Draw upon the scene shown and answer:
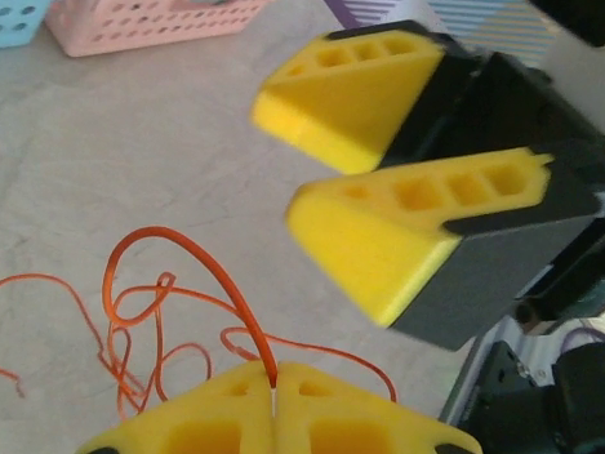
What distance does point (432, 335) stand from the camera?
141 millimetres

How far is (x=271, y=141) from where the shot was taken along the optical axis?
17.14 inches

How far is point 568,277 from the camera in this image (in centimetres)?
14.8

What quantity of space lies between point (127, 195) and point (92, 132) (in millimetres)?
49

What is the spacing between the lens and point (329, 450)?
7.4cm

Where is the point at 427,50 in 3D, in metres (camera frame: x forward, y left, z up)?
(0.162, -0.040, 0.057)

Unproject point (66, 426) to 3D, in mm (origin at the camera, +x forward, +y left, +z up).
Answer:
(243, 115, -97)

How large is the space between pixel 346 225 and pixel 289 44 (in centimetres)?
44.3

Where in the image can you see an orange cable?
[190, 256]

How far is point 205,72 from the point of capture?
418 mm

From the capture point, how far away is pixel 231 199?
0.376 m

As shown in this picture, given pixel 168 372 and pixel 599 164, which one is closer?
pixel 599 164

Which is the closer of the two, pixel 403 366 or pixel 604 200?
pixel 604 200

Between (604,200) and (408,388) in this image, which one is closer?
(604,200)

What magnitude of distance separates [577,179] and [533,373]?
487mm

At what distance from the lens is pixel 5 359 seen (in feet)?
0.780

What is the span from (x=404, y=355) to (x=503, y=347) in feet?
0.475

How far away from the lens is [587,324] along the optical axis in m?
0.680
